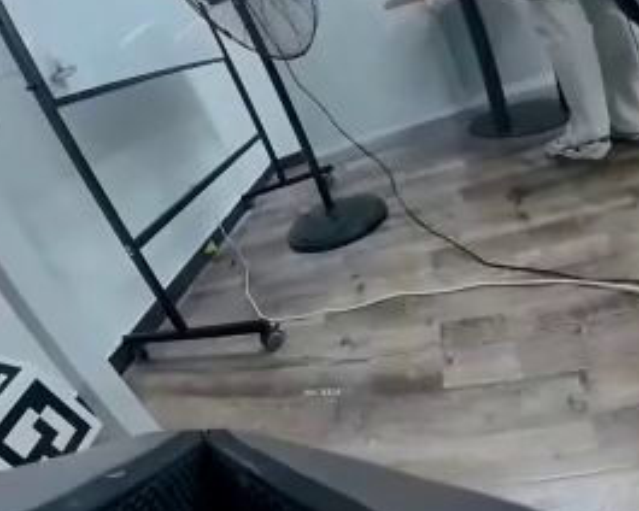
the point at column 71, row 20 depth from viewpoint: 0.820 meters.
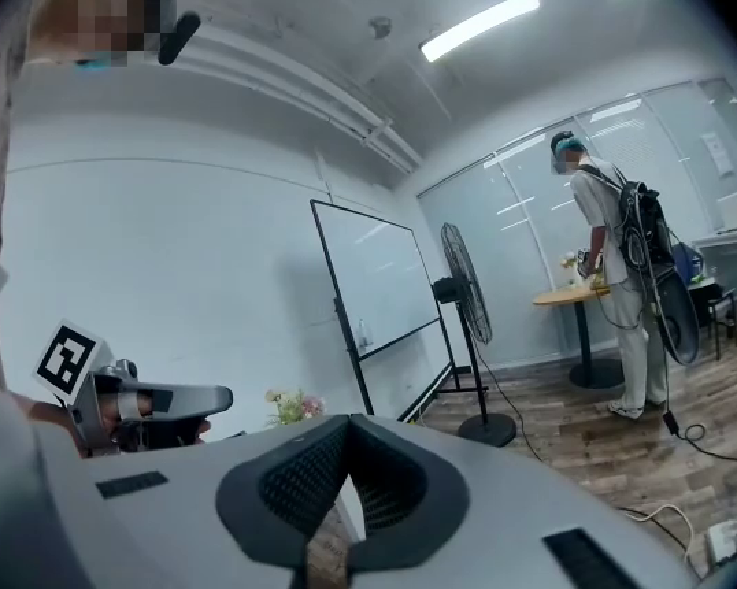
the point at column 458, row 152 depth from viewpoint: 2.361 meters.
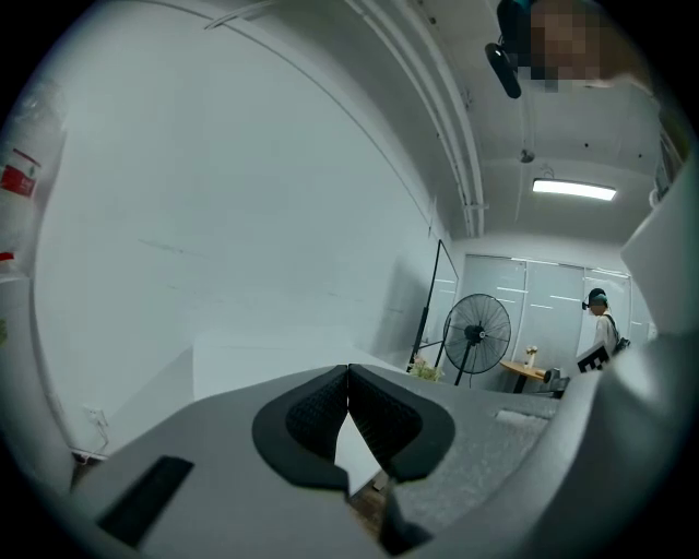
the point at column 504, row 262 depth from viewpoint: 2.308 meters.
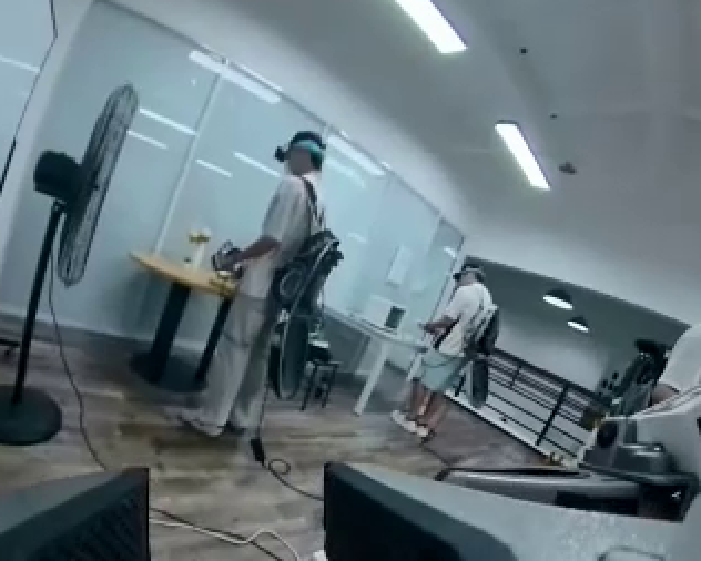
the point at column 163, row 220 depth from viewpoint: 2.356 meters.
